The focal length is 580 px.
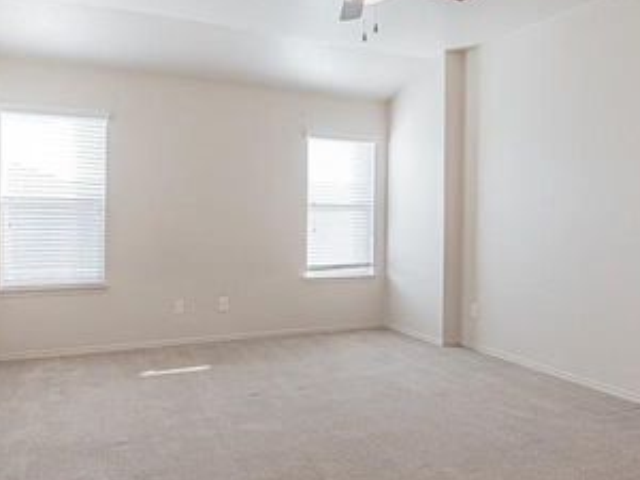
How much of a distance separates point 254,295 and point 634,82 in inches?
151

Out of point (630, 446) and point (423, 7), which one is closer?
point (630, 446)

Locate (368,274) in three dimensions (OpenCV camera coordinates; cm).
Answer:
(54, 38, 643)

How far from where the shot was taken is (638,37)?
3.73 meters

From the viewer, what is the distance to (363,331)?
621cm

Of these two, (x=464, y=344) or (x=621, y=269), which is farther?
(x=464, y=344)

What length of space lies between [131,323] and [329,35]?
124 inches

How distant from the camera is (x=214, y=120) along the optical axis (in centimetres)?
570

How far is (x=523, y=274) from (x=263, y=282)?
8.43 feet

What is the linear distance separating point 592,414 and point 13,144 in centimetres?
489

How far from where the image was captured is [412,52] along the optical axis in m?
5.43

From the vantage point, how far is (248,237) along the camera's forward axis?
5878 mm

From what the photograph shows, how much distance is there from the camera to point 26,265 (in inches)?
199

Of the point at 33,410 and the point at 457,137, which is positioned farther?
the point at 457,137

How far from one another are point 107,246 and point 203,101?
1651 millimetres

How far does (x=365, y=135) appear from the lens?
6.37 meters

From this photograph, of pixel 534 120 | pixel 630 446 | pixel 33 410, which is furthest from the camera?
pixel 534 120

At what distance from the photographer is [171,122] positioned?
217 inches

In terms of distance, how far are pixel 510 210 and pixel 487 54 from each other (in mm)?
1426

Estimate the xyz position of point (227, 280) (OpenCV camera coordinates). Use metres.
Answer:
(-0.92, 0.40, 5.80)

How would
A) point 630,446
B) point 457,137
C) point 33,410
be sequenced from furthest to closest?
point 457,137 > point 33,410 > point 630,446

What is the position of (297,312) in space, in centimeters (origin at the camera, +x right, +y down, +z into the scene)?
(-23, 76, 612)

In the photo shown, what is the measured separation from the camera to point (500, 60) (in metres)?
4.96
